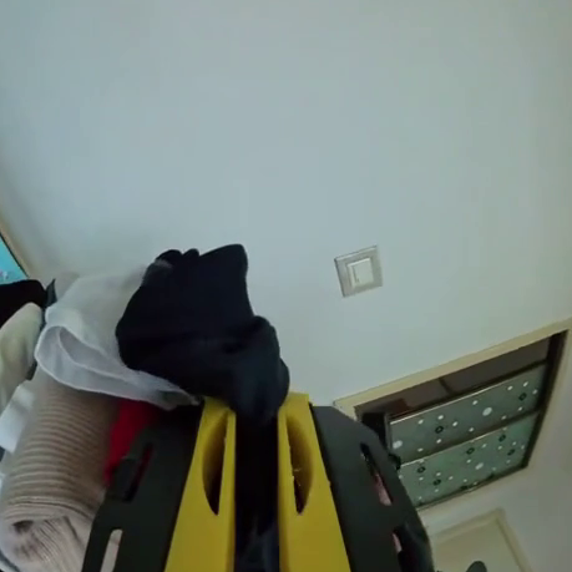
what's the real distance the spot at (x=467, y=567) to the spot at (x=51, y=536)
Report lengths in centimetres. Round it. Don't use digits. Three hundred forty-one centimetres
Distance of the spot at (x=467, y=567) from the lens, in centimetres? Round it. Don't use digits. Two hundred eleven centimetres
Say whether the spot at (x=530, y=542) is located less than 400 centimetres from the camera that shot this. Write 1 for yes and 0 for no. 1
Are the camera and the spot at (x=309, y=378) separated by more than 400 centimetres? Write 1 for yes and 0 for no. 0
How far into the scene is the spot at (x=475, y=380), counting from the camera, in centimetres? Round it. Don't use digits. Two hundred two centimetres
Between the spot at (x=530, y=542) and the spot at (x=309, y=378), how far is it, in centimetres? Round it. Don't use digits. Two hundred fifty-eight centimetres
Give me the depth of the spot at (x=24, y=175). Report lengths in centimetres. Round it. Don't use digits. One hundred ten centimetres
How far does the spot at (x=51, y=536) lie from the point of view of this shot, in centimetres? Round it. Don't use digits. Eleven centimetres
